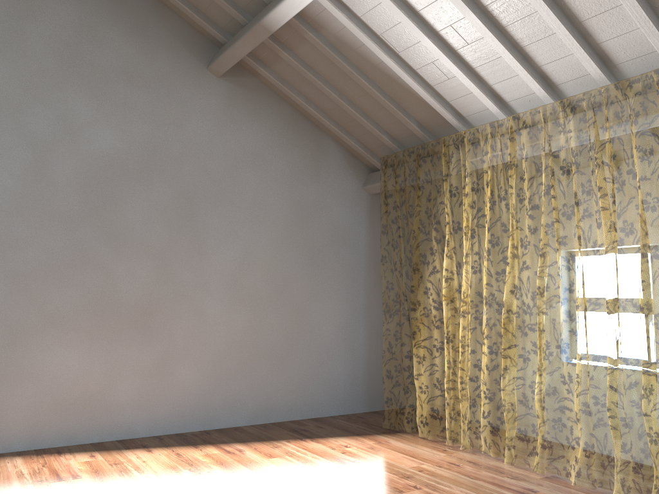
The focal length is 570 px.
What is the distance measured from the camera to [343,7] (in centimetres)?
419

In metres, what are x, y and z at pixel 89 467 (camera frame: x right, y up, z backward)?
(-1.61, -1.49, -3.84)

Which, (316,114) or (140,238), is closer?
(140,238)

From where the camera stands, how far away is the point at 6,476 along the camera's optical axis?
3625 mm

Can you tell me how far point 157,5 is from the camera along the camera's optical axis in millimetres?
5023

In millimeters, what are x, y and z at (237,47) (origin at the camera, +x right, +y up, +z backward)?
(-766, 1658, -4734)

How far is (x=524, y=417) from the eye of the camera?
1256cm

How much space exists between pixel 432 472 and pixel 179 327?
2.41 metres

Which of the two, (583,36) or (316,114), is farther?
(316,114)

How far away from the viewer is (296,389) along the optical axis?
18.1ft

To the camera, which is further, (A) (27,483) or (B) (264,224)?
(B) (264,224)

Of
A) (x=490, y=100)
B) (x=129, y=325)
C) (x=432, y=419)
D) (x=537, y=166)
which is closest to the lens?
(x=490, y=100)

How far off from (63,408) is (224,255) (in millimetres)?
1787

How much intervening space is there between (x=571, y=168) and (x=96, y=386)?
9.39m

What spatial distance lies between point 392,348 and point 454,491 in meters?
12.6

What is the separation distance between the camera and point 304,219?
225 inches

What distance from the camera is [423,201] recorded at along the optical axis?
15.8 metres

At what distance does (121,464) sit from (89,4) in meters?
3.63

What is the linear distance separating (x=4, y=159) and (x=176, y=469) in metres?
2.62

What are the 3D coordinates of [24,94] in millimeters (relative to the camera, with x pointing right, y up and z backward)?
(-2351, 1177, -4394)

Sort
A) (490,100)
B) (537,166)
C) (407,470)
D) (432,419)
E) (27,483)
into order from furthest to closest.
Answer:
(432,419) > (537,166) > (490,100) > (407,470) > (27,483)

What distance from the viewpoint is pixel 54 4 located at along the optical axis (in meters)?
4.56

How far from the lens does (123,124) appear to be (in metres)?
4.79
